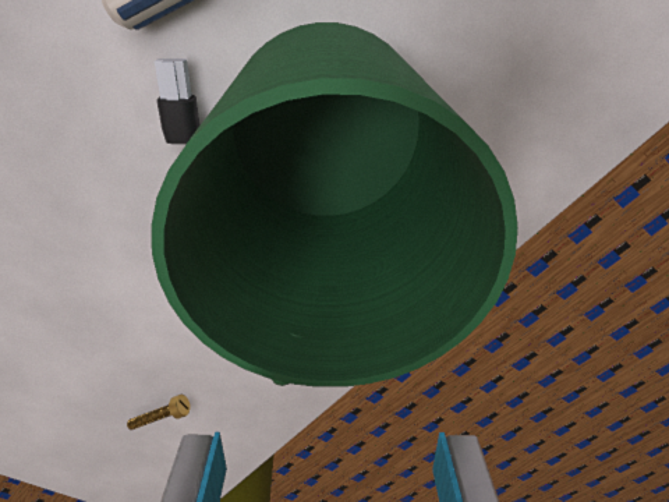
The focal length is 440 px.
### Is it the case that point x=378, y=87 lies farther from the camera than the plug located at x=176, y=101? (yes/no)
no

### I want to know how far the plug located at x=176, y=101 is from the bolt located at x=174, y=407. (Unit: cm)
20

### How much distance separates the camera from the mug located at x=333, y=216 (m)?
0.22

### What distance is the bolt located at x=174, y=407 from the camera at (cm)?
29

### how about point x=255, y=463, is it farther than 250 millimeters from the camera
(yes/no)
yes

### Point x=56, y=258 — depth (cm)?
24

